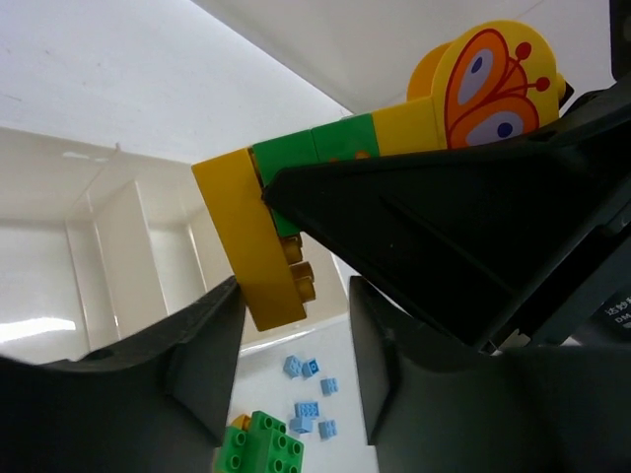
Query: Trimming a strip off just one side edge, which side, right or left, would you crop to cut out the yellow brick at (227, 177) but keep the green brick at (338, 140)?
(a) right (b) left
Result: b
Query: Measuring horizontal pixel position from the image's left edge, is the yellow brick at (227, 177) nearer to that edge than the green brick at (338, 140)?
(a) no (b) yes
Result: b
